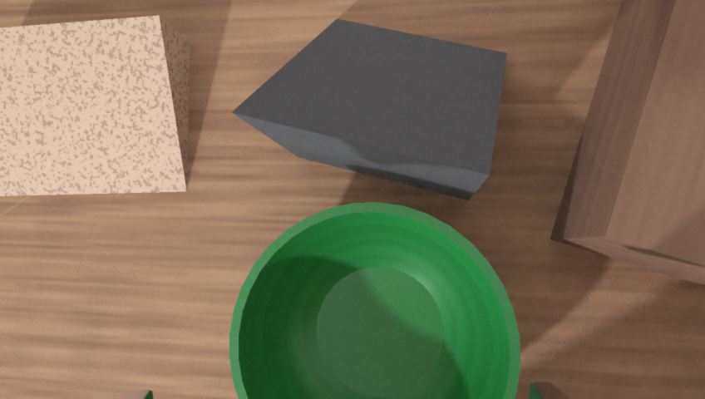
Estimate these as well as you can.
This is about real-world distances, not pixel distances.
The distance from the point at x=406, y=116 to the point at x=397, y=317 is 79 mm.
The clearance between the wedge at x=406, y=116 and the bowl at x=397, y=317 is 10 mm.
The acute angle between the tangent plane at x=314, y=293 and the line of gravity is 53 deg.
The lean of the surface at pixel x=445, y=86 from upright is 40 deg.
